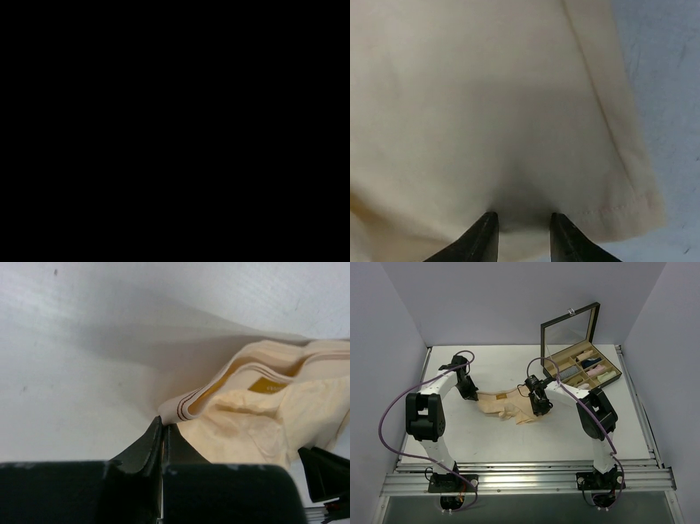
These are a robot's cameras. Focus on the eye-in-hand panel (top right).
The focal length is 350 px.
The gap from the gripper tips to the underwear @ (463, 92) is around 58 mm.
